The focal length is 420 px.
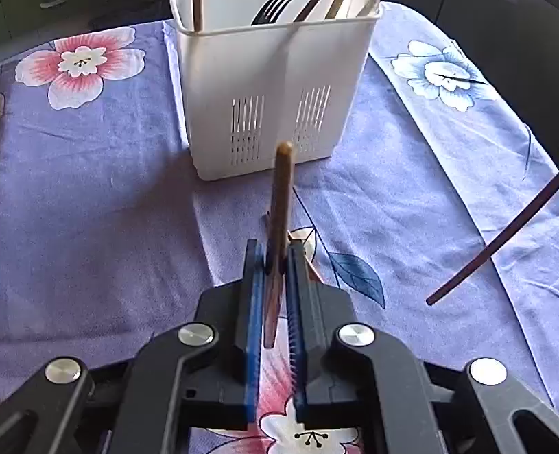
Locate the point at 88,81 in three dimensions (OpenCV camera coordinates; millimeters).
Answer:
(-217, -157, 419)

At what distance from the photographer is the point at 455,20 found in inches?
31.37

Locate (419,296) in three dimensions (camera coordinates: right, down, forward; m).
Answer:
(0.112, 0.059, 0.326)

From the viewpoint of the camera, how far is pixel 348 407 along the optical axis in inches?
2.78

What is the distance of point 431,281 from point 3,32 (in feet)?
5.963

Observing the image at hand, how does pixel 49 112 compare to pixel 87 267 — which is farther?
pixel 49 112

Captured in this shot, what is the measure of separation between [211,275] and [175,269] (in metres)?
0.028

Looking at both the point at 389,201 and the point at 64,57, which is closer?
the point at 389,201

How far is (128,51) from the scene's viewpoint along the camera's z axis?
17.79 inches

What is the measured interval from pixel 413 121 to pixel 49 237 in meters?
0.378

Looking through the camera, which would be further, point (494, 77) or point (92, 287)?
point (494, 77)

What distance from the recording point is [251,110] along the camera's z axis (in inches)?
11.84

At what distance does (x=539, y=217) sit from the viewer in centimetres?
37.7

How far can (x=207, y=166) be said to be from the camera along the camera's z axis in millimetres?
343

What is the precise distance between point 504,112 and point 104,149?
0.458 metres

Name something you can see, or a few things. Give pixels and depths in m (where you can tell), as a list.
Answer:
- black fork (271, 5): 0.283 m
- brown chopstick (279, 196)
- white slotted utensil holder (276, 70): 0.274 m
- table (70, 182): 0.348 m

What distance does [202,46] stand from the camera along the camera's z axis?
9.31 inches

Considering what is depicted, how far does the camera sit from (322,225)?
353 mm
